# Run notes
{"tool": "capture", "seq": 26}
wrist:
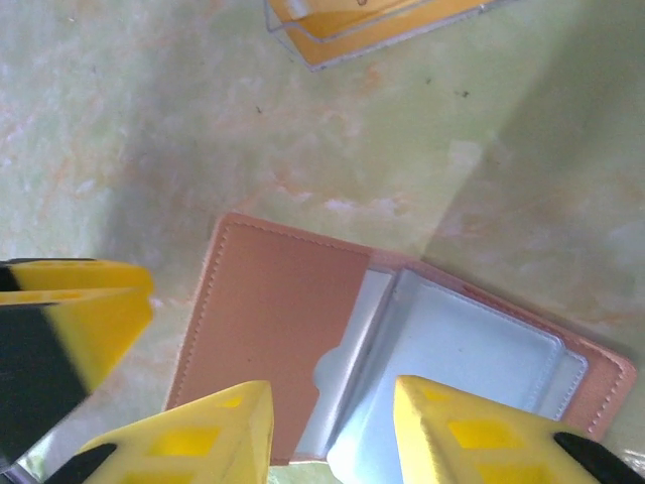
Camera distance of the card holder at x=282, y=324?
142 mm
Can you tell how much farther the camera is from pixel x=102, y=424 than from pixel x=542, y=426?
231 mm
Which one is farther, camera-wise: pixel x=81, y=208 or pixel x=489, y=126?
pixel x=81, y=208
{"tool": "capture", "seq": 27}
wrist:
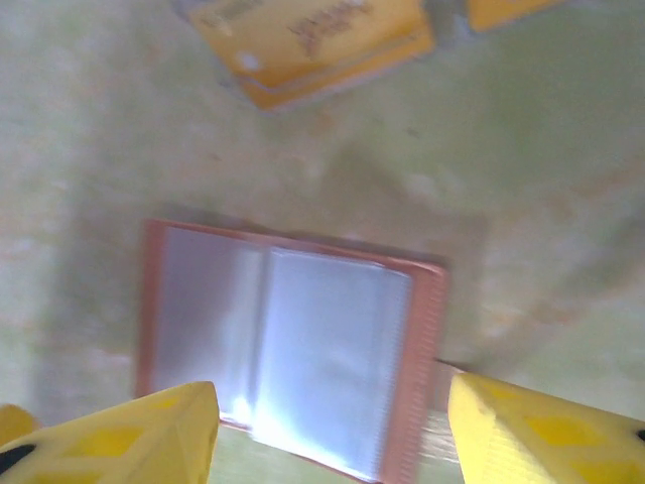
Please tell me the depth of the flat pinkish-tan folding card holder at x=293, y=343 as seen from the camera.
186 mm
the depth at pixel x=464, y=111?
160 mm
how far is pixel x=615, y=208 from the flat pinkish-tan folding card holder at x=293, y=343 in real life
141 mm
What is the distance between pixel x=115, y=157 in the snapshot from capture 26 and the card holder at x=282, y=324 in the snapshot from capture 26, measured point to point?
219 mm
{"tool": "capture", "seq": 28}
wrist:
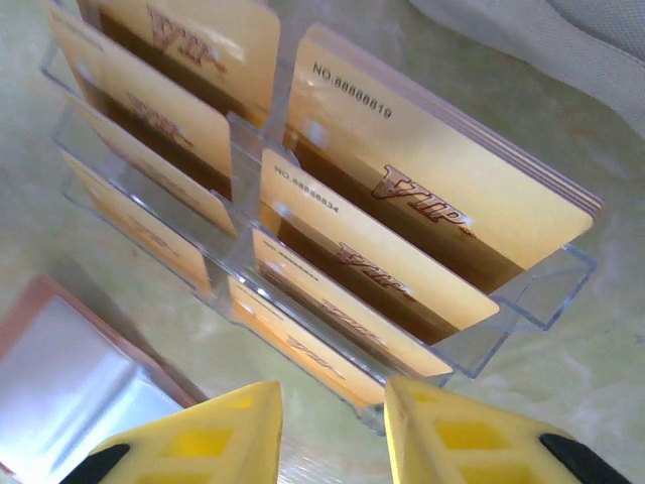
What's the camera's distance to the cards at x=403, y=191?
121 mm
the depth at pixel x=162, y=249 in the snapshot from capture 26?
255 mm
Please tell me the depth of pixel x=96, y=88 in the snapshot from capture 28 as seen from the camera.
164 mm
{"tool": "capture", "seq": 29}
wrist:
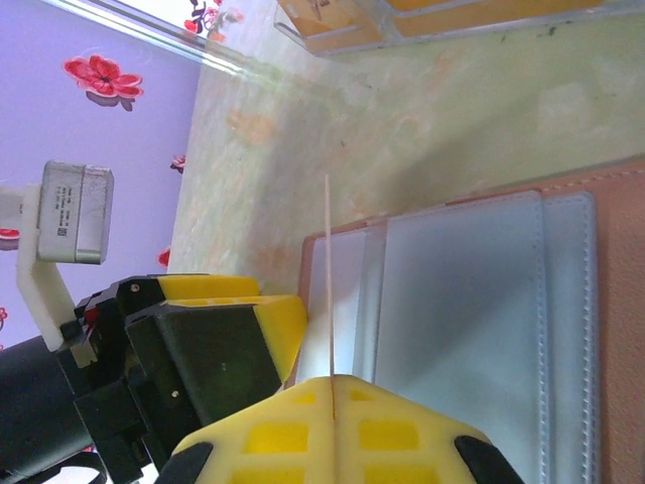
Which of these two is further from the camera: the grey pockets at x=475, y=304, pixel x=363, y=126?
pixel x=363, y=126
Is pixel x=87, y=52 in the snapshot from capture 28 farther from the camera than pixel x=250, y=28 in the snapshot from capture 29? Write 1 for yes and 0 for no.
0
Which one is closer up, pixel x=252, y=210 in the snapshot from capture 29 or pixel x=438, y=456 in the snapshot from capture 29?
pixel x=438, y=456 in the snapshot from capture 29
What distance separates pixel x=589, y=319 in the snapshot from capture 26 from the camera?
130 mm
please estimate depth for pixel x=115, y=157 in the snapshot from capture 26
285 mm
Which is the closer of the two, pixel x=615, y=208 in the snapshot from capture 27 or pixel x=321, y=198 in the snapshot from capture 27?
pixel x=615, y=208 in the snapshot from capture 27
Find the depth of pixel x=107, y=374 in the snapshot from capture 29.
154 mm
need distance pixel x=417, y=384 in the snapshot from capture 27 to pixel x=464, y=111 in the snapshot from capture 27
116 mm
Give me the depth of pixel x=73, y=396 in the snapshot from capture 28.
217 mm
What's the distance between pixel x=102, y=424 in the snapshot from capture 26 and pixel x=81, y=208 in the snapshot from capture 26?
169 mm
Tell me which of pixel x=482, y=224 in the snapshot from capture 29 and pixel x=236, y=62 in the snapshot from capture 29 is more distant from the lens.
pixel x=236, y=62 in the snapshot from capture 29
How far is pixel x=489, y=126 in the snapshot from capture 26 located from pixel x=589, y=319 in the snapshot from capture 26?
76 mm
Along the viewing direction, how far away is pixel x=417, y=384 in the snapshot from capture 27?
168 mm
